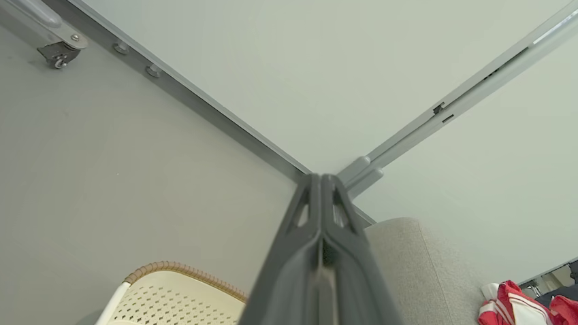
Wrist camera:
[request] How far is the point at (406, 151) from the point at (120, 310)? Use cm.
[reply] 79.5 centimeters
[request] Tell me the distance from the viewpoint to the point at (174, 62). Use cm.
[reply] 83.0 centimeters
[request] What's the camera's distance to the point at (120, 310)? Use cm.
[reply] 46.7 centimeters
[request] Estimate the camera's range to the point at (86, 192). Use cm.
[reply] 59.5 centimeters
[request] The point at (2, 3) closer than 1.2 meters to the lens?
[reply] yes
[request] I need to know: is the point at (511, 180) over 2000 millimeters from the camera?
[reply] no
